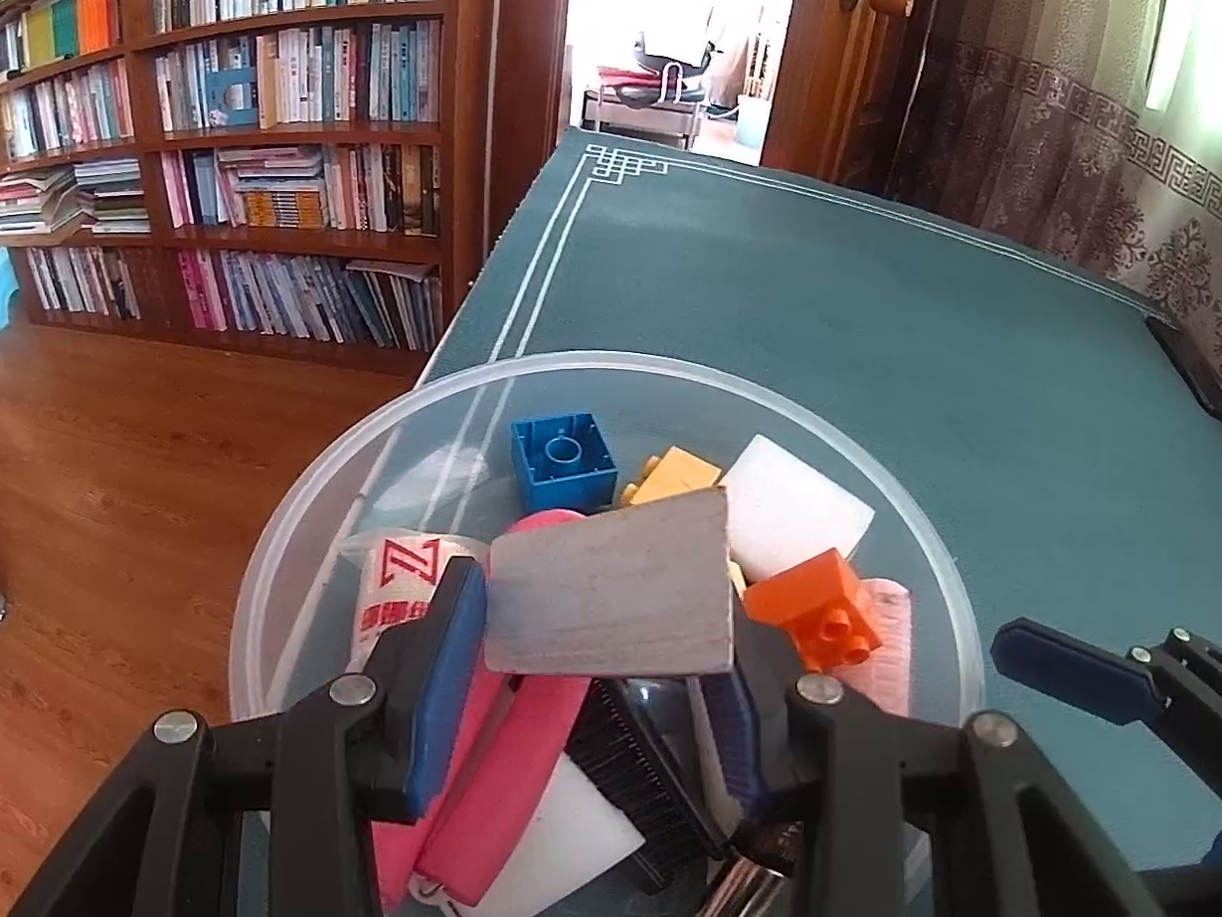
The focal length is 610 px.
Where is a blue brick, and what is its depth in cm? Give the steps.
Position in the image: (561, 449)
Edge pixels: (514, 472), (612, 458)
Span in the image = √((612 − 514)² + (472 − 458)²) = 99 px
Actual span ≈ 3.4 cm
Depth = focal length × actual span ÷ span in the image = 610 × 3.4 ÷ 99 = 20.9 cm
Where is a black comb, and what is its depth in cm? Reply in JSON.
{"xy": [645, 771], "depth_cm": 13.4}
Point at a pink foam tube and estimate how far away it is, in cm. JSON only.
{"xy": [496, 752], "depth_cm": 11.2}
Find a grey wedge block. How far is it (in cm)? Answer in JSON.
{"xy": [610, 584], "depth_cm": 10.4}
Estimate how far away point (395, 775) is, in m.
0.067
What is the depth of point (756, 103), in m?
2.876
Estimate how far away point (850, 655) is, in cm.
13.6
